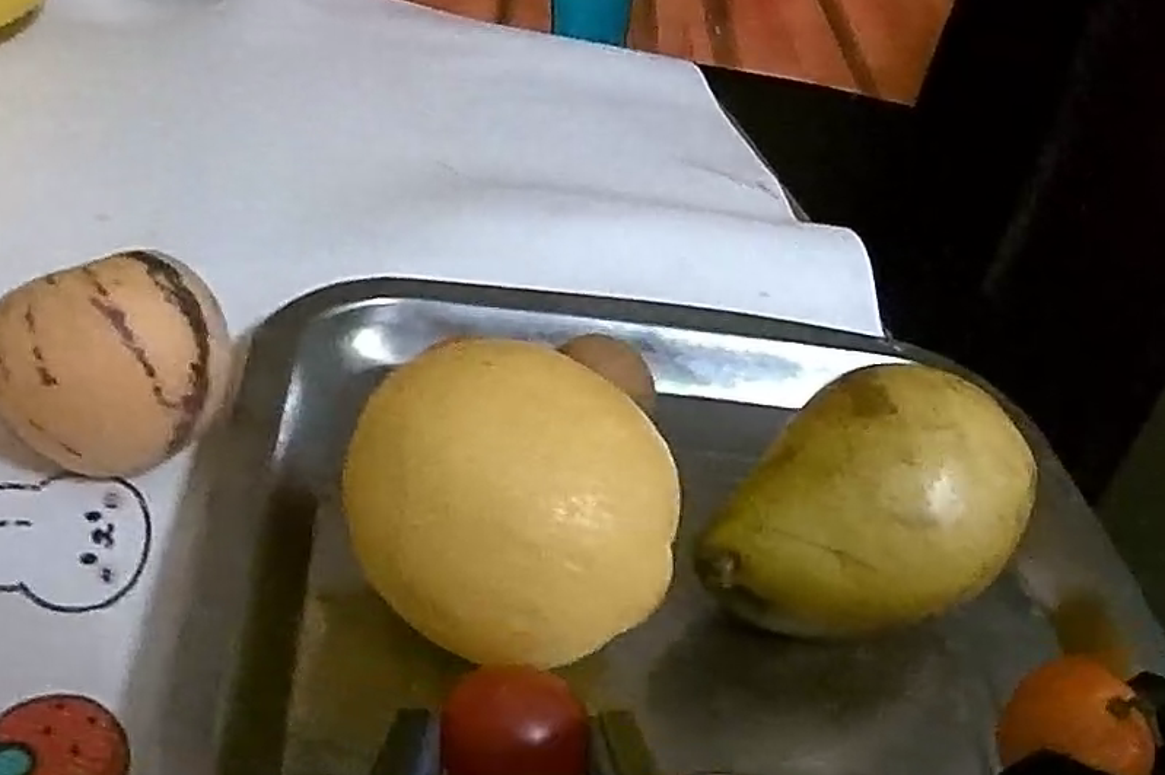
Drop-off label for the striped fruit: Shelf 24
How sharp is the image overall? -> Somewhat soft and grainy
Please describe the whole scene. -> A shiny metal tray holds a large round yellow fruit, a greenish-yellow fruit and some smaller items, with a small red round object and an orange one near the bottom edge. To the left, a tan fruit with dark stripes sits on a white surface with cartoon drawings. The area on the right is very dark, and part of a reddish-orange surface shows at the top.
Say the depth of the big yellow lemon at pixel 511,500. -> around 0.168 m
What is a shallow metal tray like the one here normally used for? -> Holding or serving food
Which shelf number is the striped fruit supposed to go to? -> Shelf 24
